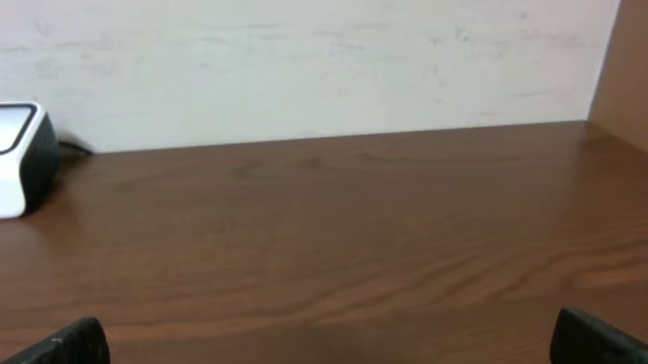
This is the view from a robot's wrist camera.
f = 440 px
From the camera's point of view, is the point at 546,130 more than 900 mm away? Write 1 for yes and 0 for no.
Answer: 0
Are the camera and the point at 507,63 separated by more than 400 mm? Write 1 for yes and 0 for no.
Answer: 1
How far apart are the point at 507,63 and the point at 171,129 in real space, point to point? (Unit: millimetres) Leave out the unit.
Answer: 457
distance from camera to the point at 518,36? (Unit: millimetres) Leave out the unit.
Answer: 581
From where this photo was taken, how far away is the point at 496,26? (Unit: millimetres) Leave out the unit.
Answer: 570
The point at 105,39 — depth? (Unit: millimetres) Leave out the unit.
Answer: 505
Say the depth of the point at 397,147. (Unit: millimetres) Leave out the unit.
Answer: 582
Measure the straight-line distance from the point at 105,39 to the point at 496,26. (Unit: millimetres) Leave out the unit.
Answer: 482
